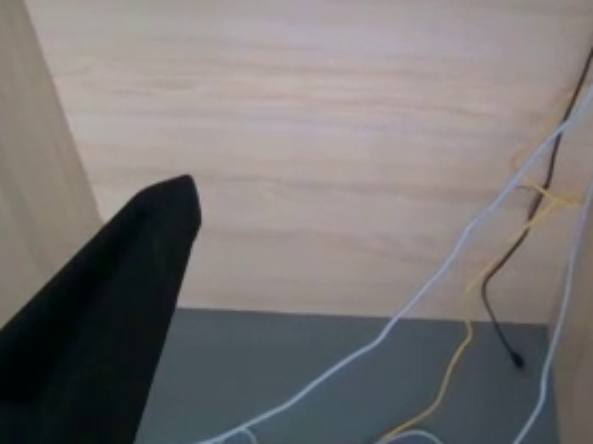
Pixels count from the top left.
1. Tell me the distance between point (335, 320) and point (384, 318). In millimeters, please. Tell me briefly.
The Euclidean distance from point (335, 320) to point (384, 318) measures 85 mm.
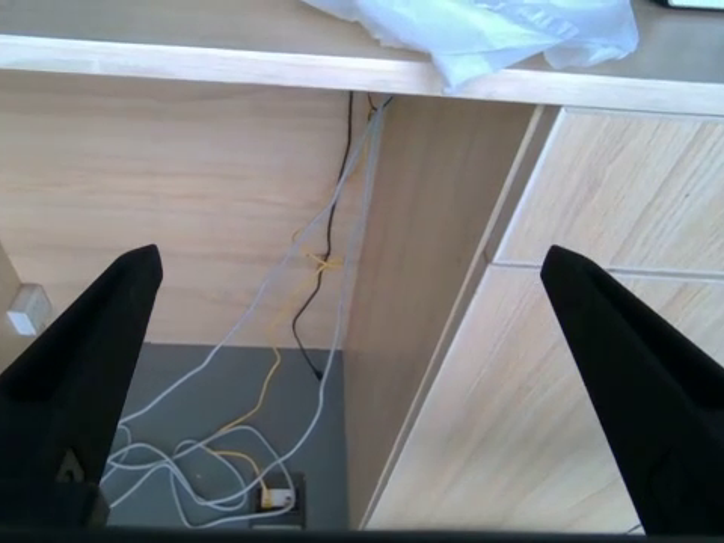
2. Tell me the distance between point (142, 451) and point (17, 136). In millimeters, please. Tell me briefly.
The Euclidean distance from point (142, 451) to point (17, 136) measures 682 mm.
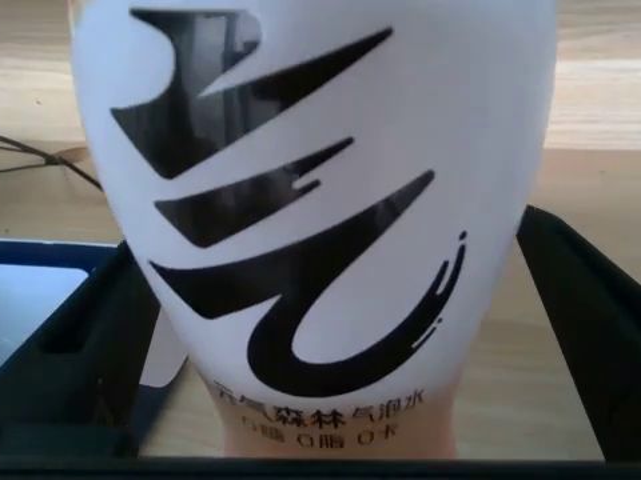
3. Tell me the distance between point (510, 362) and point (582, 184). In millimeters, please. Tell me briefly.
The Euclidean distance from point (510, 362) to point (582, 184) measures 190 mm.
